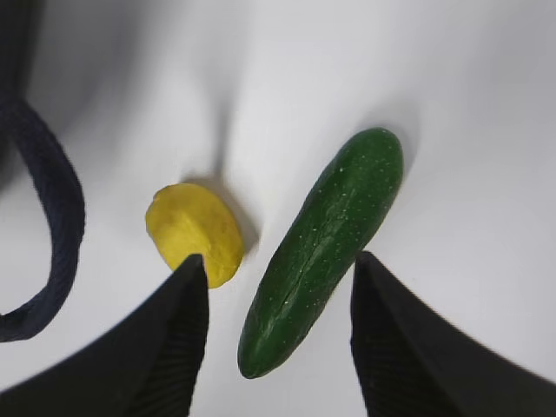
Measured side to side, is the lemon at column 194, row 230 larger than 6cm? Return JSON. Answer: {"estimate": false}
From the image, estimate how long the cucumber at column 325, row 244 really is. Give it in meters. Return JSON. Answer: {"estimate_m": 0.168}
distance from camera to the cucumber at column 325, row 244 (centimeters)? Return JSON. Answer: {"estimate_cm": 23.1}
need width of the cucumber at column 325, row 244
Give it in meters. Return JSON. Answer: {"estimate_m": 0.040}
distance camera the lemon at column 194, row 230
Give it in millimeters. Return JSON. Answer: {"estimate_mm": 241}
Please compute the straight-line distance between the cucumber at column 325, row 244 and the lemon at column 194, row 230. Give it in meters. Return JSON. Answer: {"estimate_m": 0.074}
